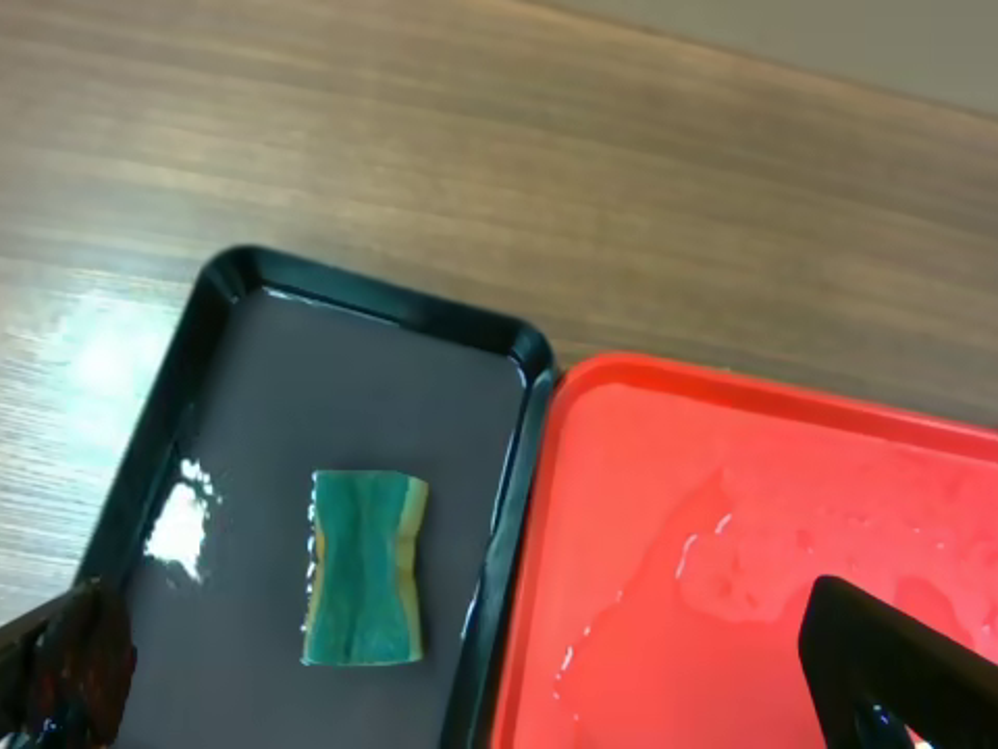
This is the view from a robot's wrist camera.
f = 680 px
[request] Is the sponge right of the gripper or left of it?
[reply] Left
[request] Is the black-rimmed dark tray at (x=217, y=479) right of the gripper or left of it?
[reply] Left
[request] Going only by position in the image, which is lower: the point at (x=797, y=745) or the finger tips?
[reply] The point at (x=797, y=745)
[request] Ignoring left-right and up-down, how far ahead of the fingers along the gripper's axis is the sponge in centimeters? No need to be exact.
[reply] 18 cm
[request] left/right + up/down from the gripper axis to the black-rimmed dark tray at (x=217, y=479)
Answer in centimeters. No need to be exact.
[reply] Left by 13 cm and down by 13 cm
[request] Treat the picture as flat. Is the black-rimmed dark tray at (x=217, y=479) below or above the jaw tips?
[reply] Above
